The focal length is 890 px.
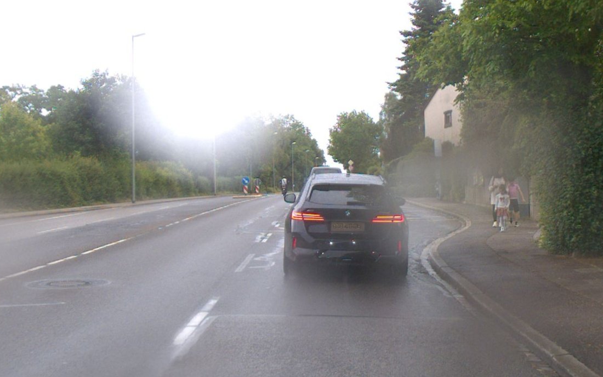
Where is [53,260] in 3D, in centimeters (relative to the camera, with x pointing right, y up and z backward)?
(-445, -123, -1623)

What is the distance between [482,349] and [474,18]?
9175mm

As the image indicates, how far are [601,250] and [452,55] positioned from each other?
4.07 metres

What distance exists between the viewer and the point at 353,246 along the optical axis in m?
12.2

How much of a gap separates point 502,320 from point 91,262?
8.49 meters

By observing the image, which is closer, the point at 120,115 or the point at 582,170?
the point at 582,170

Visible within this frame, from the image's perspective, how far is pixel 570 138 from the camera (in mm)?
14261

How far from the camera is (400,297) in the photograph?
12.2 m

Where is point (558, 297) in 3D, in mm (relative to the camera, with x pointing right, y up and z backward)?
(3020, -1229, -10313)

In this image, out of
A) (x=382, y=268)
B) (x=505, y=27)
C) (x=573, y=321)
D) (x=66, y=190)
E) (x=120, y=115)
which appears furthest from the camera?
(x=120, y=115)

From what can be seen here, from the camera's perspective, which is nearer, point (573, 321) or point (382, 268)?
point (573, 321)

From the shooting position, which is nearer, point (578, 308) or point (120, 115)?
point (578, 308)

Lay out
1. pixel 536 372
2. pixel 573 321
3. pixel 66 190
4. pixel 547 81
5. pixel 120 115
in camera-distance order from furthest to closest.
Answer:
pixel 120 115
pixel 66 190
pixel 547 81
pixel 573 321
pixel 536 372

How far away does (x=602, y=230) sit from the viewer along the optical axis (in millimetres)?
14300

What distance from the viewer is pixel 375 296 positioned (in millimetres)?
12201

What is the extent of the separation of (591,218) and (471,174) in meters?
27.7

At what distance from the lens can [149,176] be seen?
67653mm

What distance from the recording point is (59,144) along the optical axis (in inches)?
2240

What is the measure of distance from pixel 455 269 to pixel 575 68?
506 cm

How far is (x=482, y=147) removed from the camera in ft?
108

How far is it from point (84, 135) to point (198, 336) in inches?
1927

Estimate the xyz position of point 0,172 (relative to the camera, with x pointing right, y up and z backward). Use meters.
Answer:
(-14.46, 0.72, -43.37)

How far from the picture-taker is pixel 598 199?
14318 mm
